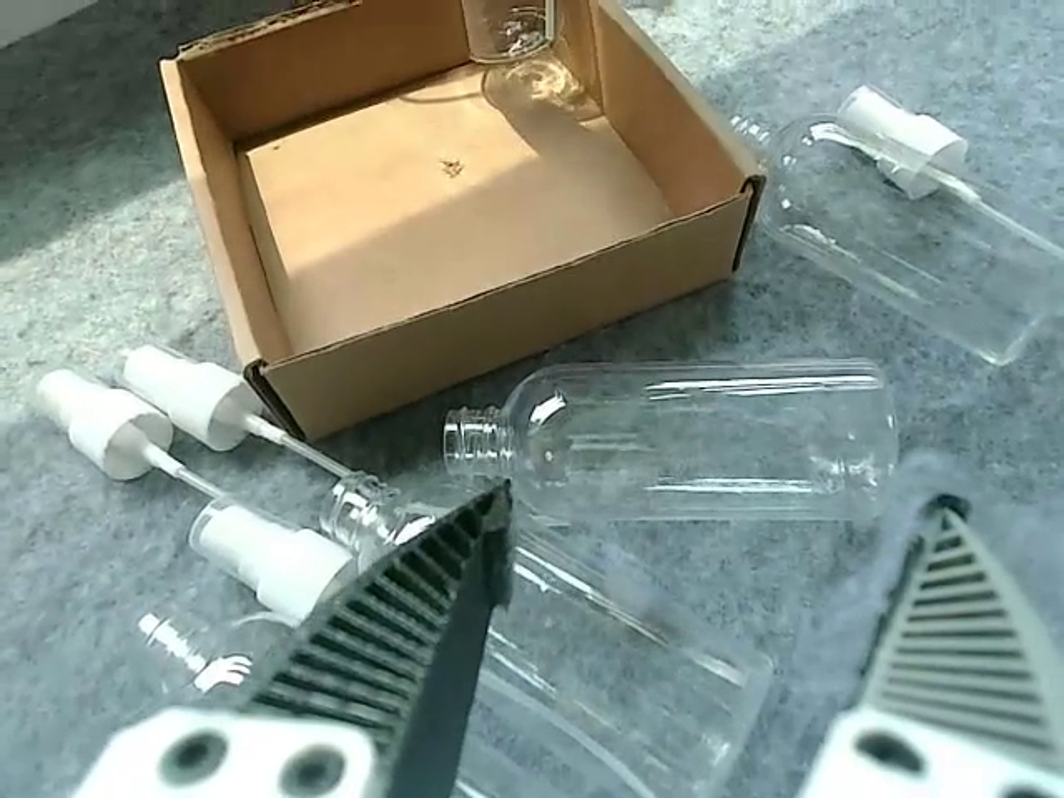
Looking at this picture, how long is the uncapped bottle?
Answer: 13.1 cm
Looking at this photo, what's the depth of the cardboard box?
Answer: 21.5 cm
